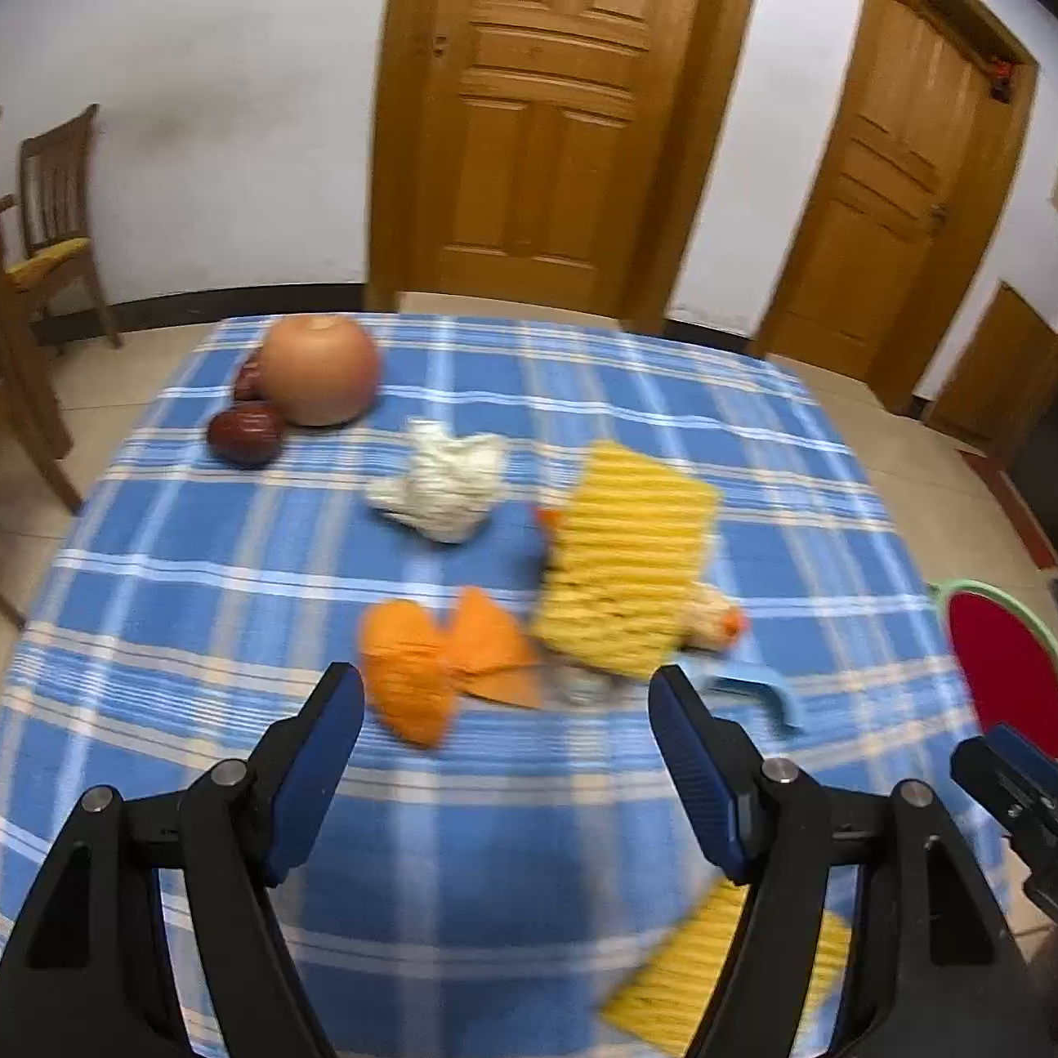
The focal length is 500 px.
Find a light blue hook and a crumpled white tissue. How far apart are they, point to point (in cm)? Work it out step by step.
Light blue hook: pixel (755, 694), depth ≈ 20.1 cm
Crumpled white tissue: pixel (441, 481), depth ≈ 19.7 cm
Offset across the image ≈ 16.6 cm
Depth offset = 20.1 - 19.7 = 0.4 cm
Straight-line distance = √(offset across the image² + depth offset²) = √(16.6² + 0.4²) = 16.6 cm
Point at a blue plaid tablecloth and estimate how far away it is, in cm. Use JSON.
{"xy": [207, 588], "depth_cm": 20.0}
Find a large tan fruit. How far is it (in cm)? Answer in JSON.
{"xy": [319, 367], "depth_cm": 24.2}
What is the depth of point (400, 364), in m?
0.329
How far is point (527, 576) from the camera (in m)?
0.230
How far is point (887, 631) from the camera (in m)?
0.234
